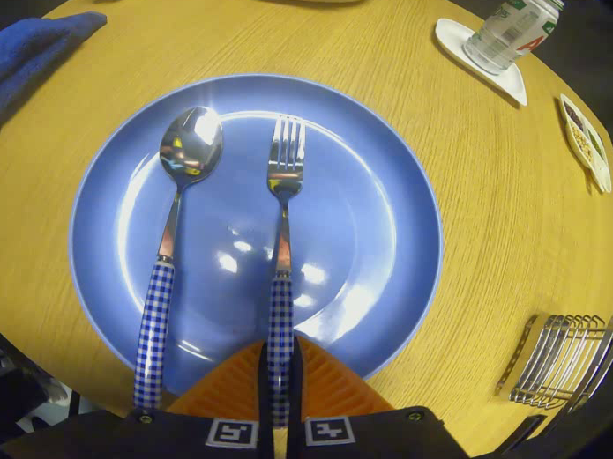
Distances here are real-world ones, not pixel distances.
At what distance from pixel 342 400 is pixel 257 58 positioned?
253 mm

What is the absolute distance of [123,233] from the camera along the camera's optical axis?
0.136 m

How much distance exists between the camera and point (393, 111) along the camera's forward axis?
20.0 centimetres

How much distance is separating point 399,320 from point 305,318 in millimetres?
51

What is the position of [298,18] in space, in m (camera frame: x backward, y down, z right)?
(-0.211, -0.239, -0.001)

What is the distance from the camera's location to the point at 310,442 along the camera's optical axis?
56 mm

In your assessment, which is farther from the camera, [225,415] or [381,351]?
[381,351]

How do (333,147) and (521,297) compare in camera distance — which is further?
(521,297)

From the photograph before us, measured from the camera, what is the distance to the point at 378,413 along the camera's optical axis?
0.069 metres

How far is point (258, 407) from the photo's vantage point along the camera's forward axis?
0.079 metres

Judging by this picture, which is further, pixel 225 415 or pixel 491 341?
pixel 491 341

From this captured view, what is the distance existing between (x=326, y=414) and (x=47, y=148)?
0.258 meters

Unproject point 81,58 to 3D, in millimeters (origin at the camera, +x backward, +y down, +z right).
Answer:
(-164, -193, -211)

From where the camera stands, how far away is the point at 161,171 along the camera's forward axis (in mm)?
148

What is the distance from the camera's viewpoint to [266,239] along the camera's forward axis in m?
0.156

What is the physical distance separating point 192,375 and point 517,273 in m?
0.250

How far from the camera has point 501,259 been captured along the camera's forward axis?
19.3 cm
